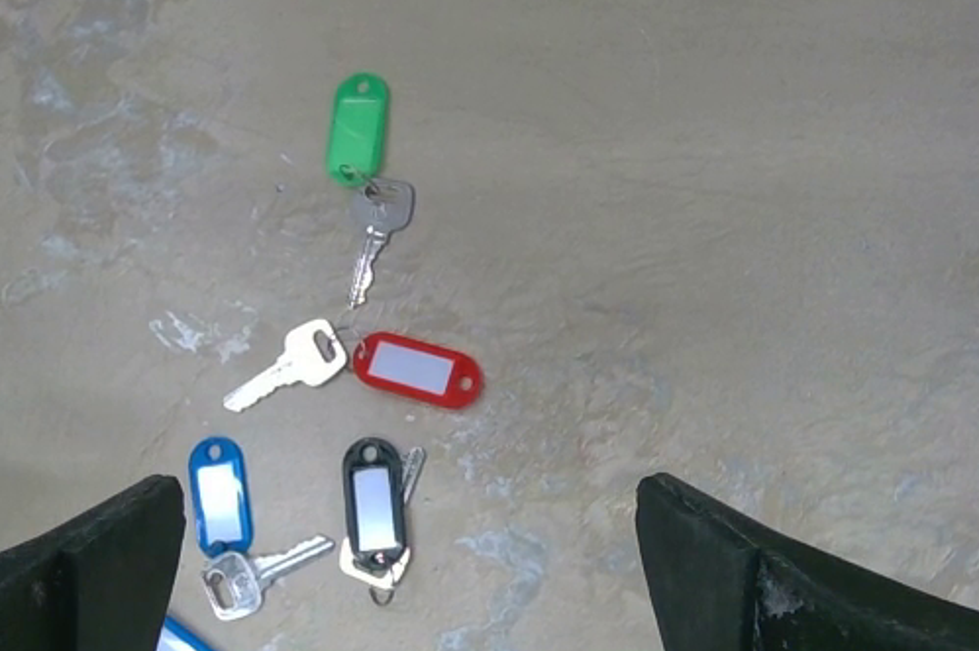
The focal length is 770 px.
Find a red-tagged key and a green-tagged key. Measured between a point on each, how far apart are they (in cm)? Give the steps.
Red-tagged key: pixel (407, 367), depth ≈ 28.8 cm
Green-tagged key: pixel (358, 114), depth ≈ 30.8 cm
Gap in the image plane ≈ 10.5 cm
Depth gap = 30.8 − 28.8 = 2.0 cm
Straight-line distance = √(gap in the image plane² + depth gap²) = √(10.5² + 2.0²) = 10.7 cm
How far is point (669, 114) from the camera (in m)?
0.287
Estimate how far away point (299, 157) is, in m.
0.314
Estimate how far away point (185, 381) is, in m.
0.312
